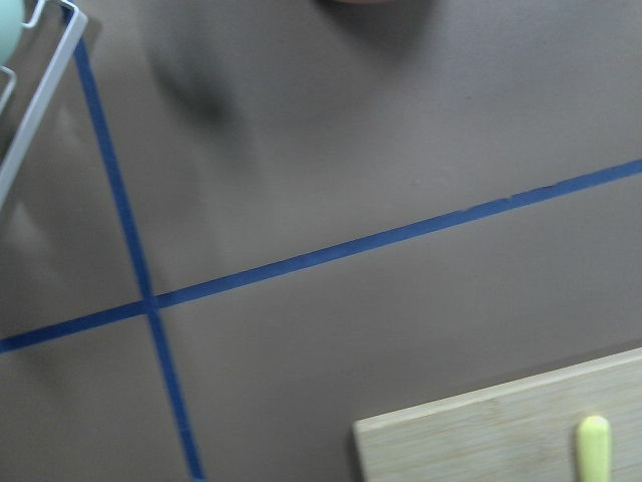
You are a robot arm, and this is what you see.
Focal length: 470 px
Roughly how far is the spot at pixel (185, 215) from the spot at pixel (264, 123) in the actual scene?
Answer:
Around 0.088 m.
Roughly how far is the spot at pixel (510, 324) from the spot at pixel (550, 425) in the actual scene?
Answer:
Around 0.073 m.
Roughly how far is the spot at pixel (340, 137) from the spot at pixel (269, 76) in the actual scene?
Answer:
Around 0.067 m.
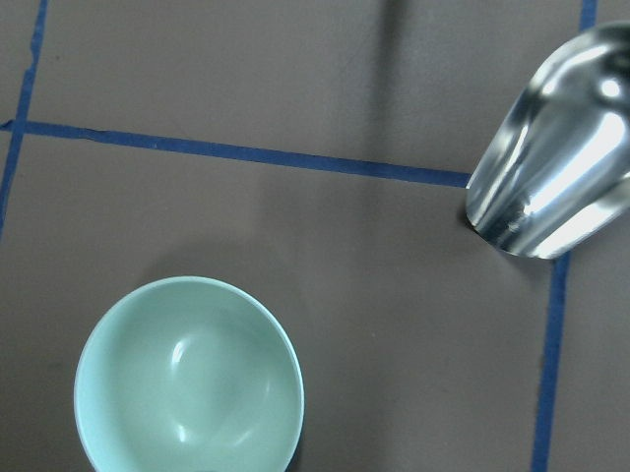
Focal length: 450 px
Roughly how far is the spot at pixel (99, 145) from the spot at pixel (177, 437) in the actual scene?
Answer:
Around 0.216 m.
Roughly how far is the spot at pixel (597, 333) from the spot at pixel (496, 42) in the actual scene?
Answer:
Around 0.204 m.
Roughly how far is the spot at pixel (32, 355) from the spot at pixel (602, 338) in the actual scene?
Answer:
Around 0.392 m.
